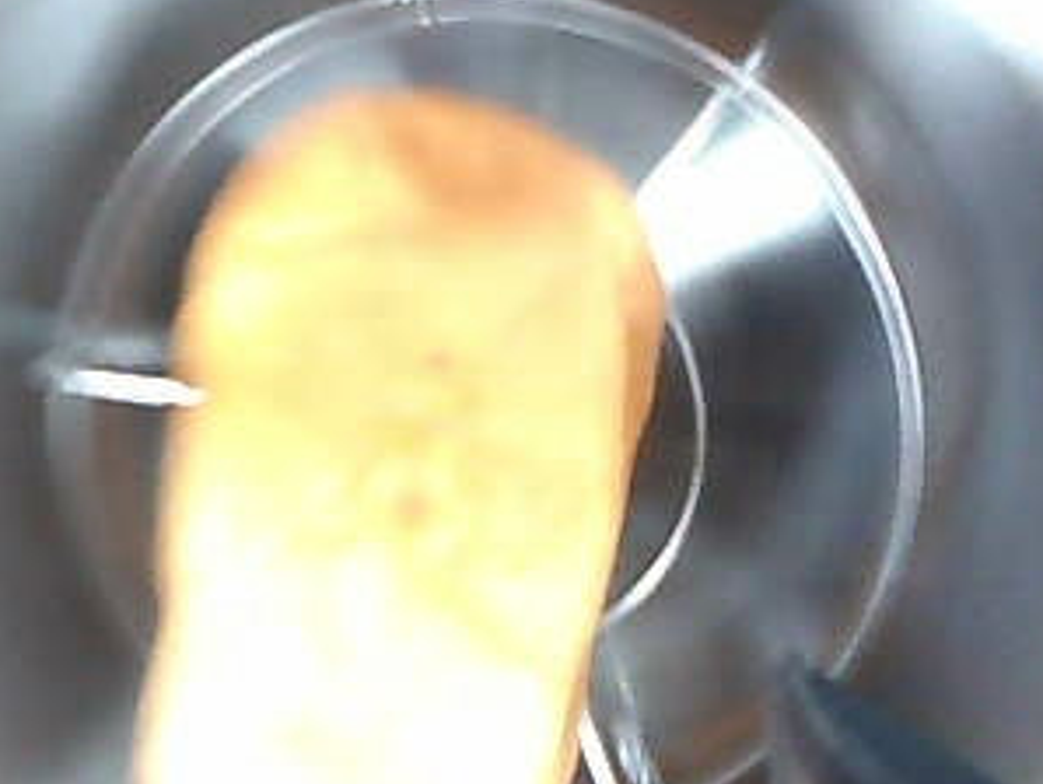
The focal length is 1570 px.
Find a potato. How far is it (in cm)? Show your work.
Location: (421, 309)
Opposite edges: (166, 469), (611, 563)
Apparent span = √((611 − 166)² + (563 − 469)²) = 455 px
True span ≈ 4.7 cm
Depth = focal length × true span / apparent span = 1570 × 4.7 / 455 = 16.2 cm
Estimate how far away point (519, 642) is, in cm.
15.9
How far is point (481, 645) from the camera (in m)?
0.159
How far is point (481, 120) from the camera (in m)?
0.171
